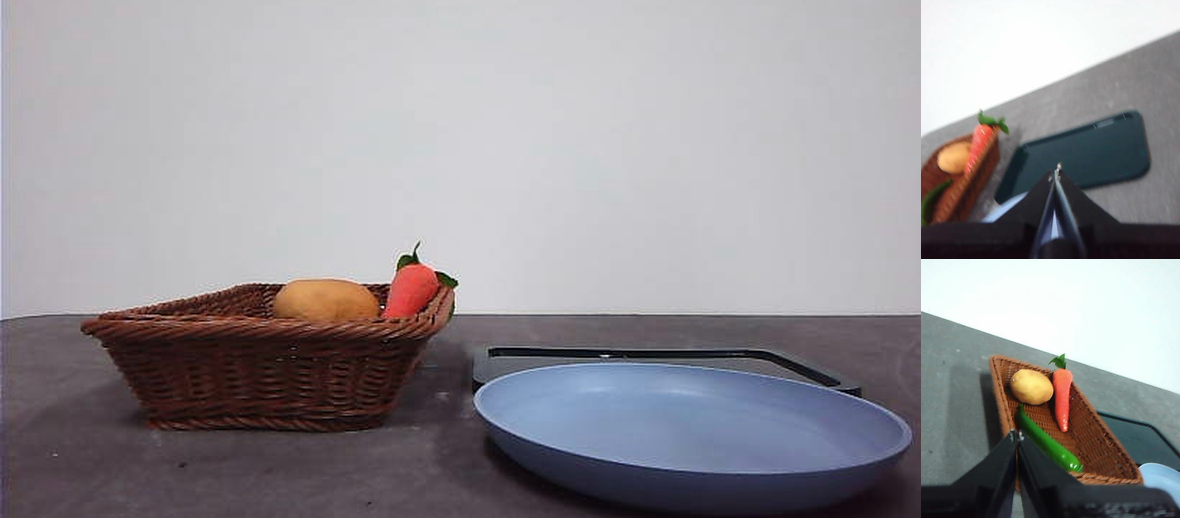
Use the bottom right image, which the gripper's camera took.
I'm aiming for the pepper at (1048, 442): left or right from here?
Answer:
Right.
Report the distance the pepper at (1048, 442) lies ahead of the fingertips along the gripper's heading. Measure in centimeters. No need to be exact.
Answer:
19 centimeters.
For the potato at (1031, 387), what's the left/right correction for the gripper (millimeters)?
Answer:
Right: 26 millimeters.
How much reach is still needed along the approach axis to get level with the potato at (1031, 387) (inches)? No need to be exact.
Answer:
12 inches.
